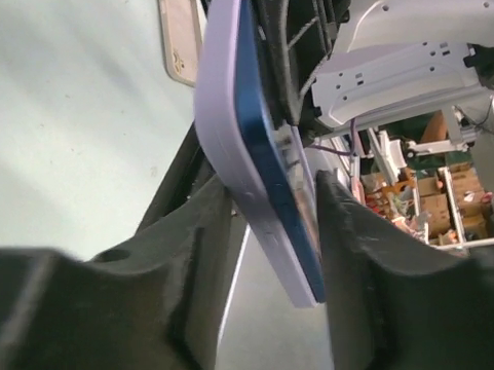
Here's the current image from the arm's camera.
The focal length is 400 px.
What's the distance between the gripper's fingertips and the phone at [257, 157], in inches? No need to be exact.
Roughly 1 in.

